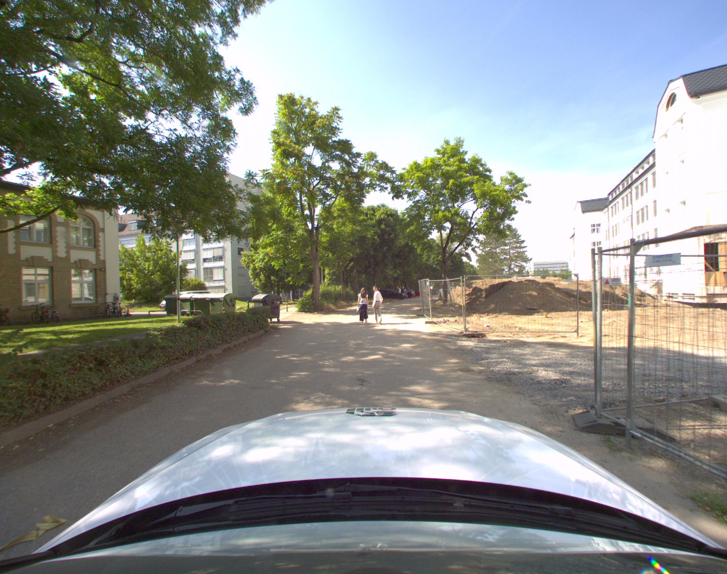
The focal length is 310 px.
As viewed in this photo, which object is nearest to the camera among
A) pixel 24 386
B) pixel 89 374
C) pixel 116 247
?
pixel 24 386

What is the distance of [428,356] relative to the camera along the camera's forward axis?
7141mm

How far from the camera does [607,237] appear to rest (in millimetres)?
64416

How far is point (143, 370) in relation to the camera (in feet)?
17.1

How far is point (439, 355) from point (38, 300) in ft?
78.1

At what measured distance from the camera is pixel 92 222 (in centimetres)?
2069

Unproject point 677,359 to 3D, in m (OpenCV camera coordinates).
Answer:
(6.58, 1.50, 6.31)

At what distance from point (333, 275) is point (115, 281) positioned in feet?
56.6

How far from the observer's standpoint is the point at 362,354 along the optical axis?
744 centimetres

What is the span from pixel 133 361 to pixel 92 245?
70.7 ft

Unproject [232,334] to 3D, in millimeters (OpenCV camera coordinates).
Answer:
(-3730, 1329, 8759)

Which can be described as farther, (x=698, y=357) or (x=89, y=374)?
(x=698, y=357)

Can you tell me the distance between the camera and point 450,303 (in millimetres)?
20975

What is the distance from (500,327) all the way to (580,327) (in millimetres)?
2630

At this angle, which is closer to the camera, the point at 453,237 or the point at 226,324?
the point at 226,324

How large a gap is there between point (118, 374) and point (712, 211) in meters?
40.1

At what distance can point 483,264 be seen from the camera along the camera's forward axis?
77.1 meters

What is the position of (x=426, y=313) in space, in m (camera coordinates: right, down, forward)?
(3.56, 1.47, 17.06)

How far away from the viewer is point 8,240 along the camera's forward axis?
17.2 meters

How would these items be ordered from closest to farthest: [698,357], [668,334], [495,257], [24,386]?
[24,386] < [698,357] < [668,334] < [495,257]

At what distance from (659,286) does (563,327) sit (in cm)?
3377

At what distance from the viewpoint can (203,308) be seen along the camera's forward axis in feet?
58.1

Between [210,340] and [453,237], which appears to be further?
[453,237]
